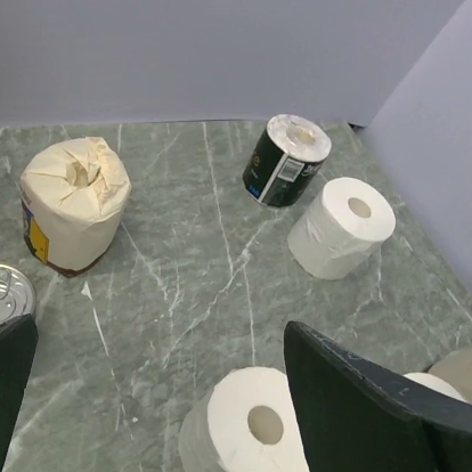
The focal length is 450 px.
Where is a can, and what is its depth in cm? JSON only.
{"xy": [294, 147], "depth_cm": 62.4}
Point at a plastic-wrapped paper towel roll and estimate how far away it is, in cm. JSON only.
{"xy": [241, 447], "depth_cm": 38.2}
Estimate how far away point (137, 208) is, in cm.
62.7
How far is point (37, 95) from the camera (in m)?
0.627
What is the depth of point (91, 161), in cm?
48.2
